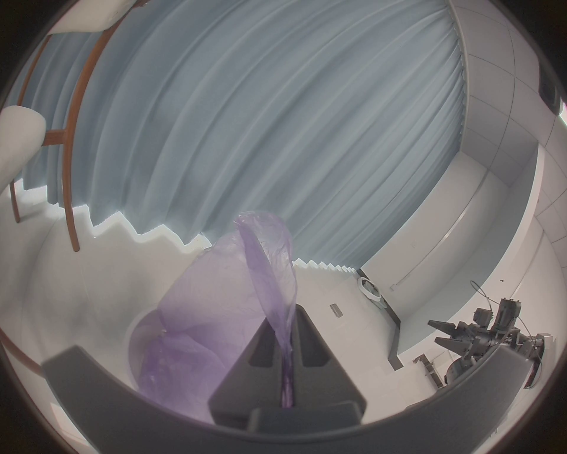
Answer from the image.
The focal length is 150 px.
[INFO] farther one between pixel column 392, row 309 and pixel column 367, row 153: Pixel column 392, row 309.
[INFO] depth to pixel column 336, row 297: 117.6 cm.
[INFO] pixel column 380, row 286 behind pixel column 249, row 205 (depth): 129.0 cm.
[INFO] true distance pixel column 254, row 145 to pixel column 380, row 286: 237.9 cm.
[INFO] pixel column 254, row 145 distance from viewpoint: 52.5 cm.
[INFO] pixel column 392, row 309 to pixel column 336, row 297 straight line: 142.5 cm.
